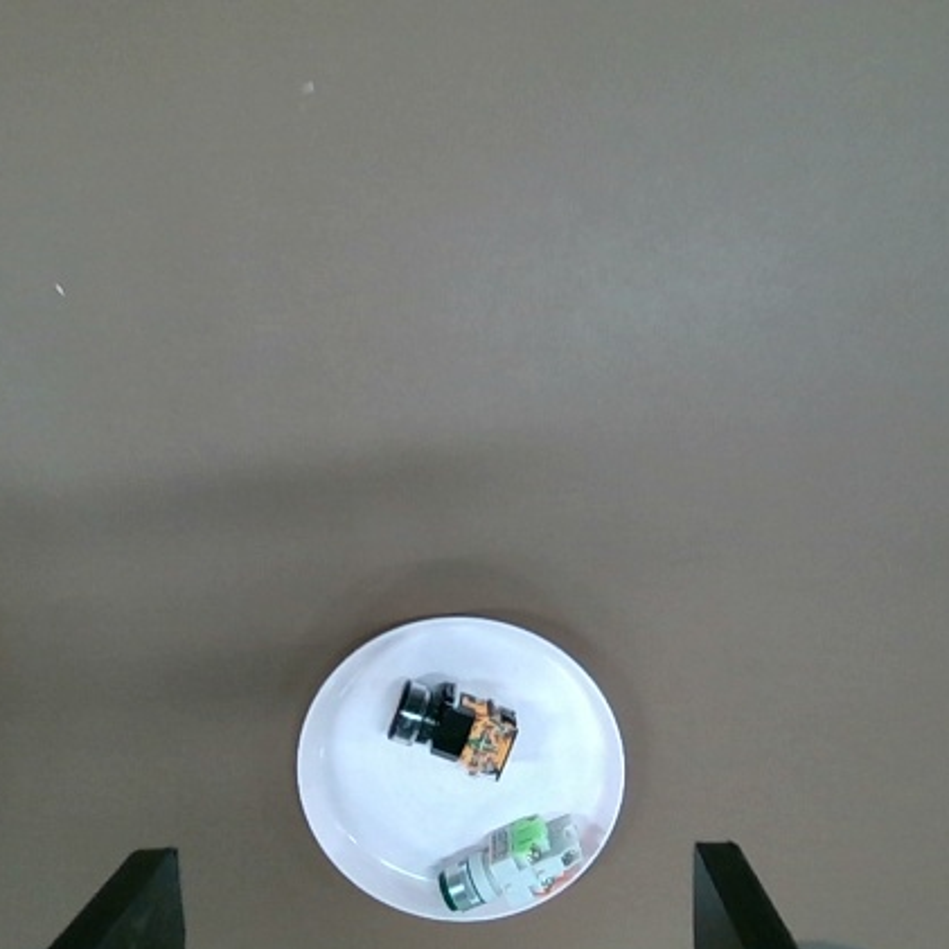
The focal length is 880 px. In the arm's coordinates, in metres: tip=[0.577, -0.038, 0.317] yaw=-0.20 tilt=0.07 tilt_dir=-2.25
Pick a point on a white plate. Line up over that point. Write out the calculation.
White plate: pixel (391, 810)
Spot straight below the gripper: (487, 547)
Offset right in the image ≈ -0.058 m
Offset up in the image ≈ -0.155 m
Image right, in the arm's axes = (cos(yaw), sin(yaw)) = (cos(-0.20), sin(-0.20)) = (0.980, -0.199)
Image up, in the arm's axes = (-sin(yaw), cos(yaw)) = (0.199, 0.980)
Move = offset right * image right + offset up * image up = -0.058 * (0.980, -0.199) + (-0.155) * (0.199, 0.980) = (-0.088, -0.140) m
Goal = tip + move = (0.577, -0.038) + (-0.088, -0.140) = (0.489, -0.178) m
Distance to move = sqrt((-0.088)^2 + (-0.140)^2) = 0.165 m
Lined up to begin with (within 0.02 m)? 0.165 >= 0.02, so no
